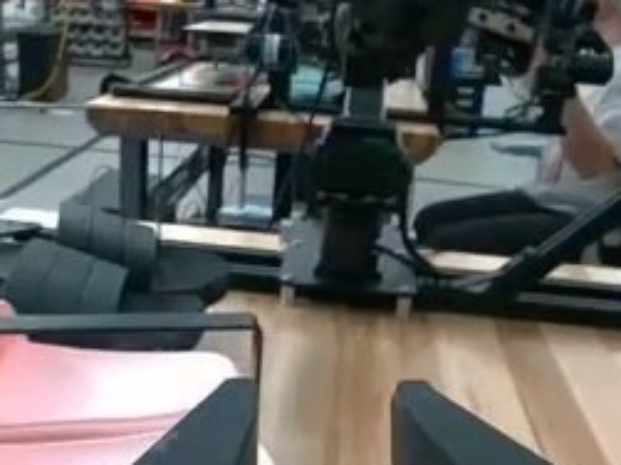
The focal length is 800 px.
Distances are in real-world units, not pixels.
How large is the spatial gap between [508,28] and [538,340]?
288 mm

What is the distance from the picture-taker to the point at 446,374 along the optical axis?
2.081 ft

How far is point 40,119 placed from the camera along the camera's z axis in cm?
529.8

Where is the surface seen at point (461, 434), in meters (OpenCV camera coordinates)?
(0.016, 0.022, 0.087)

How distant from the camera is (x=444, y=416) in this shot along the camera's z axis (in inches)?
3.65

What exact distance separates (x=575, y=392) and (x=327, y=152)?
0.957ft

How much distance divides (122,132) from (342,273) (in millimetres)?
1167

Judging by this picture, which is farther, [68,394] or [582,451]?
[582,451]

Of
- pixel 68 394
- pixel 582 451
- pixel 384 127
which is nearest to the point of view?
pixel 68 394

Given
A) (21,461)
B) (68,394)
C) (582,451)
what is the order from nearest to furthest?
(21,461)
(68,394)
(582,451)

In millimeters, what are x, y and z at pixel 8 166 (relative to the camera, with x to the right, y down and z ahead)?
(-1653, -358, 4314)

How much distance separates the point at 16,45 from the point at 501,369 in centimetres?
530.0

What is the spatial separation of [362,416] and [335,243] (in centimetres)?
23.2

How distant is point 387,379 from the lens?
0.616 meters

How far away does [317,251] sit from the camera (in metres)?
0.813

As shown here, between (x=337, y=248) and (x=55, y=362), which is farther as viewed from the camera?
(x=337, y=248)

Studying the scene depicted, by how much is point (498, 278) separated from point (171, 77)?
4.942 ft

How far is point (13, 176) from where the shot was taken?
13.682 ft

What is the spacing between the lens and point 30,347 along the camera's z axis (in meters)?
0.452

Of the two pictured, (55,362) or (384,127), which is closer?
(55,362)

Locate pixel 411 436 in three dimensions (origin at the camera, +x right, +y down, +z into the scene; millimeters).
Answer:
(11, 23, 91)

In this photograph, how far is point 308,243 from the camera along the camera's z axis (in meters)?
0.836

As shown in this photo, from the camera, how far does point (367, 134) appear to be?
0.724m
